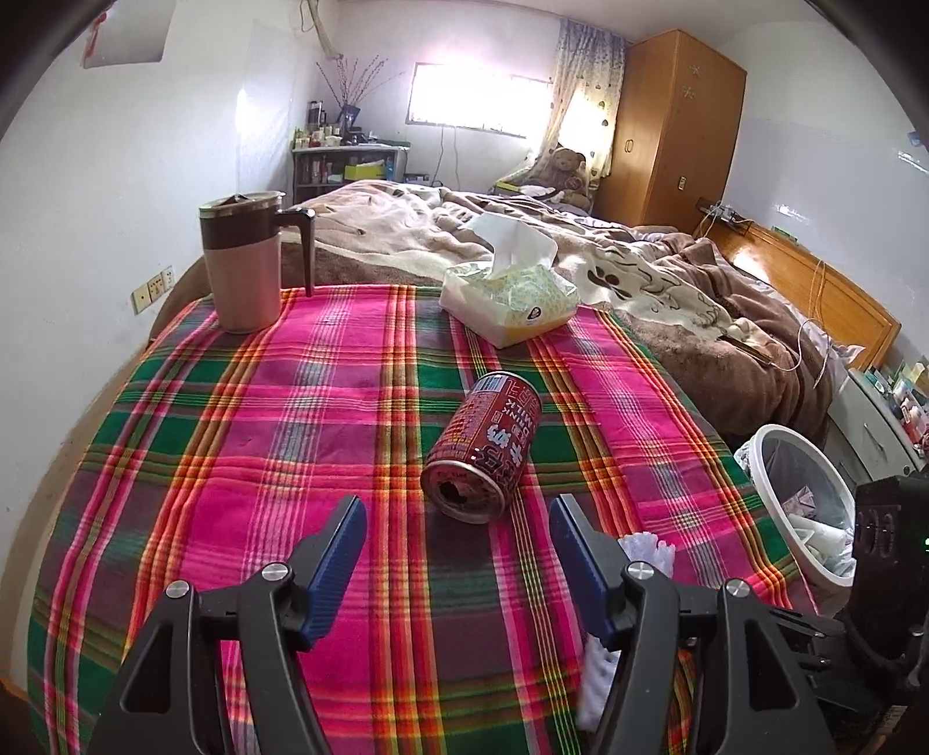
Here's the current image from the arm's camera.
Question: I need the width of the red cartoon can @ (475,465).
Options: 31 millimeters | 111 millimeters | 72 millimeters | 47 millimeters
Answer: 47 millimeters

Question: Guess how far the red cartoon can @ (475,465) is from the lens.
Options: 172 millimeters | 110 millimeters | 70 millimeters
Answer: 172 millimeters

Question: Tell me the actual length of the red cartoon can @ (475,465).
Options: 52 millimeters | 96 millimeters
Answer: 96 millimeters

